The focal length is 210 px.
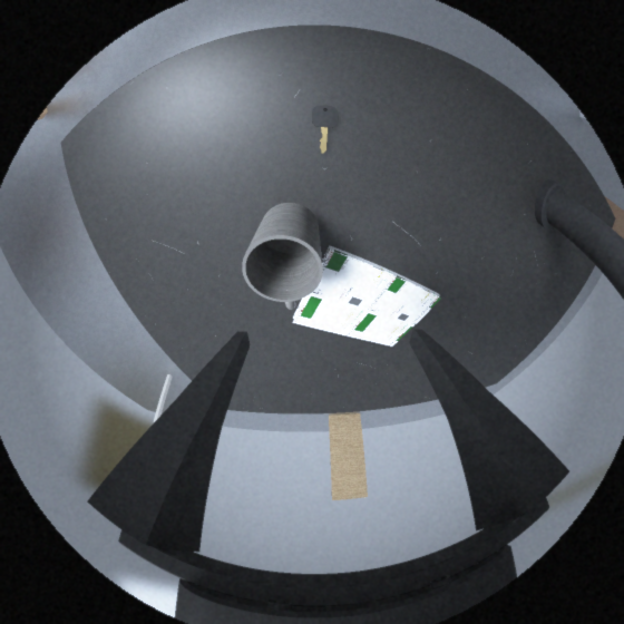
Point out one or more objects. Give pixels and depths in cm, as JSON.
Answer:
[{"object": "book", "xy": [363, 300], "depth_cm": 30.4}, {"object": "mug", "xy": [282, 257], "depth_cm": 24.4}, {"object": "key", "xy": [324, 122], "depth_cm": 14.2}]

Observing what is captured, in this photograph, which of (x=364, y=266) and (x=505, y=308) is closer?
(x=364, y=266)

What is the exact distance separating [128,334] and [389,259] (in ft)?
7.507

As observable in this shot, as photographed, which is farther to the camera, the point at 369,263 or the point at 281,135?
the point at 369,263

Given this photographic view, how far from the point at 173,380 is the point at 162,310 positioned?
2534 mm

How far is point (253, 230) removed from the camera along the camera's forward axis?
0.760 feet

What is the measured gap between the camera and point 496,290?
29.8 centimetres

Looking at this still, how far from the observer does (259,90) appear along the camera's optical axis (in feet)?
0.374

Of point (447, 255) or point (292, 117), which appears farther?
point (447, 255)

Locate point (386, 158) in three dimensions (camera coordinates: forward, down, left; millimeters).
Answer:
(169, -162, -78)

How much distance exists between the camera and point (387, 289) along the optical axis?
0.945 feet

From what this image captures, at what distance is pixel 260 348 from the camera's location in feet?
1.346

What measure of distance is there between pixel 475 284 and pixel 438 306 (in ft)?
0.274

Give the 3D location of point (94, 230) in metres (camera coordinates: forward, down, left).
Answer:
(0.188, -0.135, 0.359)

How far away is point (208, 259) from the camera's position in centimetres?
25.7

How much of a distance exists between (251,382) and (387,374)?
0.368 meters

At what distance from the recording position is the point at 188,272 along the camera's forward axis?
271 mm

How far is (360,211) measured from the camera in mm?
216
